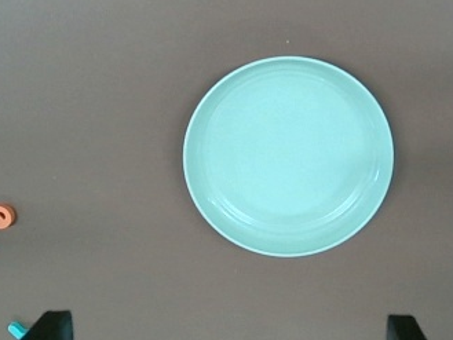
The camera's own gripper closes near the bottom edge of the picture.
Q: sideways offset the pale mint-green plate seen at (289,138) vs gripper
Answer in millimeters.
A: 33 millimetres to the right
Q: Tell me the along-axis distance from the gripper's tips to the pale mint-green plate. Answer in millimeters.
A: 359 millimetres
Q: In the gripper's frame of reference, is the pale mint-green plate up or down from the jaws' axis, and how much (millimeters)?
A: 13 millimetres up
